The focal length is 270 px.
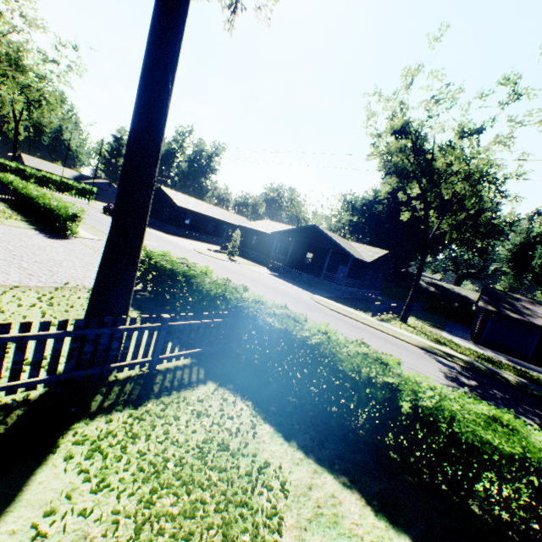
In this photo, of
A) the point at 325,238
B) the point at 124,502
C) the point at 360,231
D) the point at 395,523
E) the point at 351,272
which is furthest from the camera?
the point at 360,231

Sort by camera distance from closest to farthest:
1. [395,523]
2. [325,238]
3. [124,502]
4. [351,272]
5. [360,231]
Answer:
[124,502] → [395,523] → [325,238] → [351,272] → [360,231]

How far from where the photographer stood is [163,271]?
993 centimetres

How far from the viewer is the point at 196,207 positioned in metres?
46.1

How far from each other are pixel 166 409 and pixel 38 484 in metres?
1.99

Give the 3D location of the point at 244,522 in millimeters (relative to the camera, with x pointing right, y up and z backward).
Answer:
(-341, -3212, -3467)

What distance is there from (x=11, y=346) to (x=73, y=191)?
69033 mm

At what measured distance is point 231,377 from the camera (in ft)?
22.2

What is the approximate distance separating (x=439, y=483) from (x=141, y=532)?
14.8 feet

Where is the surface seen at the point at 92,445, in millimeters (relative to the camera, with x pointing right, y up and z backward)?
(-2549, -2488, -3875)

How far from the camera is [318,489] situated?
4.31 meters

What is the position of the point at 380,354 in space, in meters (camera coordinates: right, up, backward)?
(2.55, -1.94, -6.31)

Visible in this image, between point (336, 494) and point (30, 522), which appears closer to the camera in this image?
point (30, 522)

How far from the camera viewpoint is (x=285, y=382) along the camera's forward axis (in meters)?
6.48

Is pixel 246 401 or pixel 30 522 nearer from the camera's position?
pixel 30 522

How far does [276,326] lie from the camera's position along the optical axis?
6.83 m

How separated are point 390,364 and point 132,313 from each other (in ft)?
24.9

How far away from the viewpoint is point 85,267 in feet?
39.3

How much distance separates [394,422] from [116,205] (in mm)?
6657

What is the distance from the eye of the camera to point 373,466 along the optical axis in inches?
205

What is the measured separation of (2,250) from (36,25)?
3514cm

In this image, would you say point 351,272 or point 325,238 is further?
point 351,272

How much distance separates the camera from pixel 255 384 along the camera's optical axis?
6.76 metres
